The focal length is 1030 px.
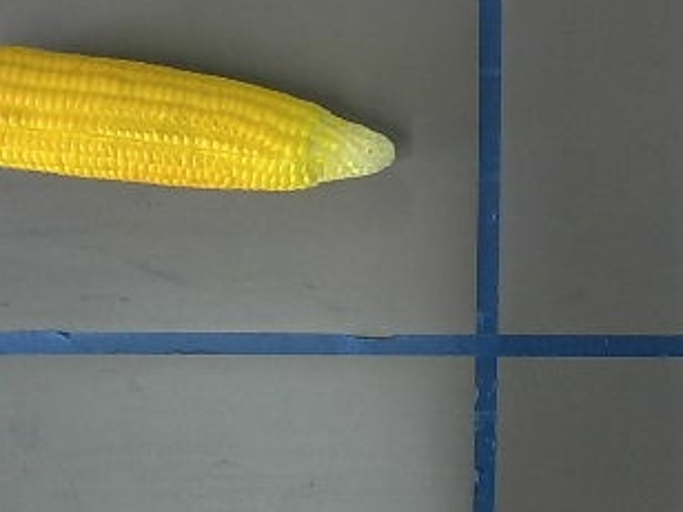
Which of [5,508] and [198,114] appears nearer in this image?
[198,114]

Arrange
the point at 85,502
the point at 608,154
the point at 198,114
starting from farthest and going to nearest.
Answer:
the point at 85,502, the point at 608,154, the point at 198,114

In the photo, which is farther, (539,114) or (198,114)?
(539,114)

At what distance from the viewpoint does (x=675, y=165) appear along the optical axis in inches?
17.51

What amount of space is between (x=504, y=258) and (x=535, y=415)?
7.3 centimetres

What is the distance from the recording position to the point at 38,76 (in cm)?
42.5

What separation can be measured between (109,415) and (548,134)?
0.768ft

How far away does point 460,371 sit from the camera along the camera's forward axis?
45.9 centimetres

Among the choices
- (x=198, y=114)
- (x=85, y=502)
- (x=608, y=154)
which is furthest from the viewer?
(x=85, y=502)

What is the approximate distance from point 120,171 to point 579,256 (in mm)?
200

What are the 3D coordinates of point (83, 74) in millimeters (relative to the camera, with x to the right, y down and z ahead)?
(-103, -73, 425)

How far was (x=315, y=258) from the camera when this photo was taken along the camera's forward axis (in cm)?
46.3

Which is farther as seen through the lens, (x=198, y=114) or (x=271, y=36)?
(x=271, y=36)

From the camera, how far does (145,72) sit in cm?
42.9

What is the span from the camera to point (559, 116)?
17.65 inches

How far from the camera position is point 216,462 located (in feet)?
1.55

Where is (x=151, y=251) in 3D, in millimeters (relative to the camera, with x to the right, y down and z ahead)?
(-84, -2, 470)

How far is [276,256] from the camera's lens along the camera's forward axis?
465mm

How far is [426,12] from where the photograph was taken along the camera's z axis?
452 millimetres

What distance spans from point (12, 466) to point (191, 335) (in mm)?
102

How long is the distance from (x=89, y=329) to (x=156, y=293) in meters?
0.03

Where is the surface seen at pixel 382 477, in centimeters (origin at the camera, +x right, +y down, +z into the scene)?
(1.9, 10.1, 46.5)

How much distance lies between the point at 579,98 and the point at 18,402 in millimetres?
286
